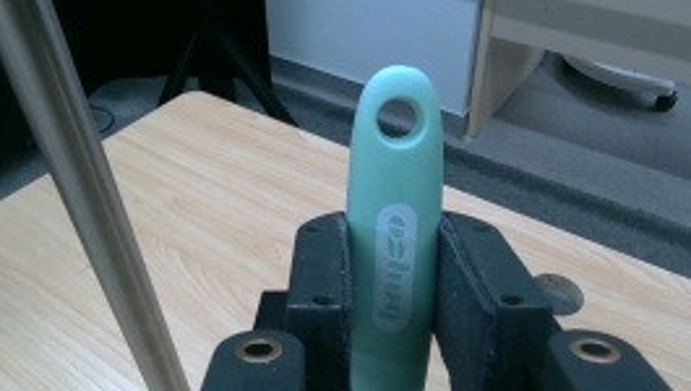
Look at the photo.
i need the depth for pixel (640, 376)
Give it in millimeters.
63 millimeters from the camera.
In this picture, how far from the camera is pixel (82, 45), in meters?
Pixel (82, 45) sits about 1.798 meters away.
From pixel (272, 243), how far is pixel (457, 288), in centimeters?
It's about 48.0 centimeters.
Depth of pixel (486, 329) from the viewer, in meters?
It's about 0.076 meters away.
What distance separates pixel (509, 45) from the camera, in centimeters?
It's about 171.5 centimeters away.
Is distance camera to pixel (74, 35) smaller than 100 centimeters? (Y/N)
N
